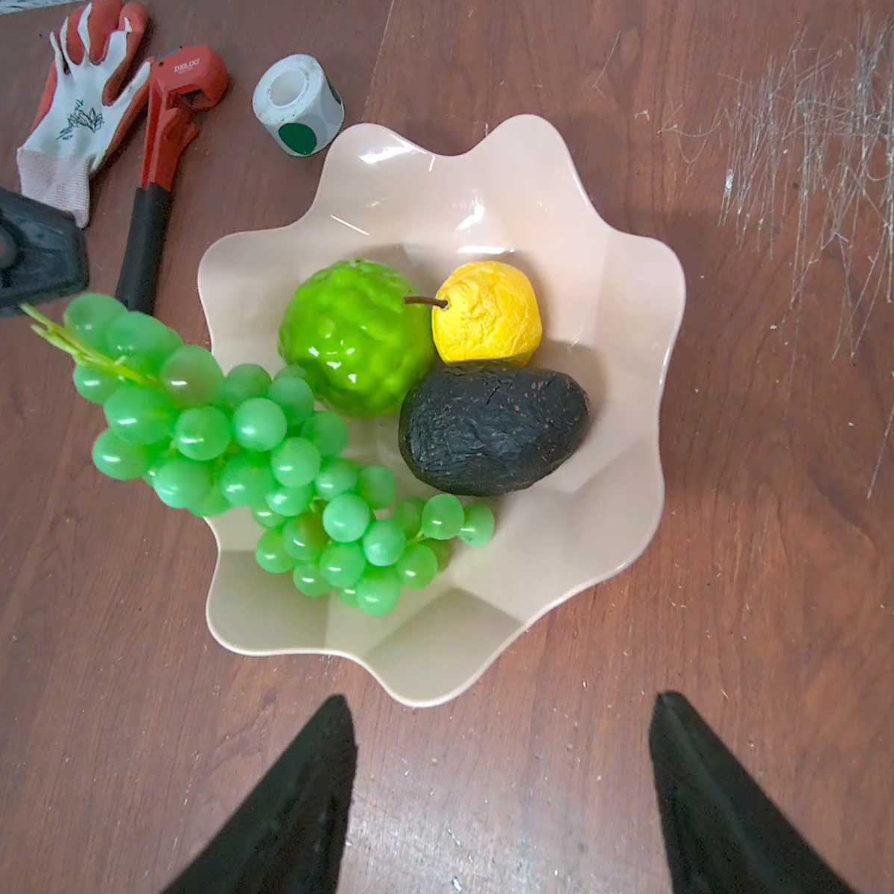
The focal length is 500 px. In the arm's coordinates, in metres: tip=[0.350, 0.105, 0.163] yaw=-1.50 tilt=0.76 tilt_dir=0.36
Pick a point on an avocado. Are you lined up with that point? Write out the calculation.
Avocado: pixel (492, 429)
Spot straight below the gripper: (582, 633)
Offset right in the picture ~ -0.026 m
Offset up in the picture ~ 0.080 m
Picture right, in the arm's axes = (cos(yaw), sin(yaw)) = (cos(-1.50), sin(-1.50)) = (0.071, -0.997)
Picture up, in the arm's axes = (-sin(yaw), cos(yaw)) = (0.997, 0.071)
Move = offset right * picture right + offset up * picture up = -0.026 * (0.071, -0.997) + 0.080 * (0.997, 0.071) = (0.078, 0.032) m
Target = tip + move = (0.350, 0.105) + (0.078, 0.032) = (0.428, 0.137) m
Length of the move = sqrt(0.078**2 + 0.032**2) = 0.084 m
Lined up (within 0.02 m)? 0.084 >= 0.02, so no
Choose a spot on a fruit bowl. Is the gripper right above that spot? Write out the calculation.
Fruit bowl: pixel (620, 503)
Spot straight below the gripper: (582, 633)
Offset right in the picture ~ 0.023 m
Offset up in the picture ~ 0.051 m
Picture right, in the arm's axes = (cos(yaw), sin(yaw)) = (cos(-1.50), sin(-1.50)) = (0.071, -0.997)
Picture up, in the arm's axes = (-sin(yaw), cos(yaw)) = (0.997, 0.071)
Move = offset right * picture right + offset up * picture up = 0.023 * (0.071, -0.997) + 0.051 * (0.997, 0.071) = (0.052, -0.019) m
Target = tip + move = (0.350, 0.105) + (0.052, -0.019) = (0.402, 0.086) m
Length of the move = sqrt(0.052**2 + (-0.019)**2) = 0.055 m
Lined up (within 0.02 m)? 0.055 >= 0.02, so no
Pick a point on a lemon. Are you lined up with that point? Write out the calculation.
Lemon: pixel (488, 313)
Spot straight below the gripper: (582, 633)
Offset right in the picture ~ -0.031 m
Offset up in the picture ~ 0.133 m
Picture right, in the arm's axes = (cos(yaw), sin(yaw)) = (cos(-1.50), sin(-1.50)) = (0.071, -0.997)
Picture up, in the arm's axes = (-sin(yaw), cos(yaw)) = (0.997, 0.071)
Move = offset right * picture right + offset up * picture up = -0.031 * (0.071, -0.997) + 0.133 * (0.997, 0.071) = (0.130, 0.040) m
Target = tip + move = (0.350, 0.105) + (0.130, 0.040) = (0.480, 0.145) m
Length of the move = sqrt(0.130**2 + 0.040**2) = 0.136 m
Lined up (within 0.02 m)? 0.136 >= 0.02, so no
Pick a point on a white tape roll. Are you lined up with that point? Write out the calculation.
White tape roll: pixel (296, 100)
Spot straight below the gripper: (582, 633)
Offset right in the picture ~ -0.171 m
Offset up in the picture ~ 0.310 m
Picture right, in the arm's axes = (cos(yaw), sin(yaw)) = (cos(-1.50), sin(-1.50)) = (0.071, -0.997)
Picture up, in the arm's axes = (-sin(yaw), cos(yaw)) = (0.997, 0.071)
Move = offset right * picture right + offset up * picture up = -0.171 * (0.071, -0.997) + 0.310 * (0.997, 0.071) = (0.297, 0.192) m
Target = tip + move = (0.350, 0.105) + (0.297, 0.192) = (0.647, 0.297) m
Length of the move = sqrt(0.297**2 + 0.192**2) = 0.354 m
Lined up (within 0.02 m)? 0.354 >= 0.02, so no
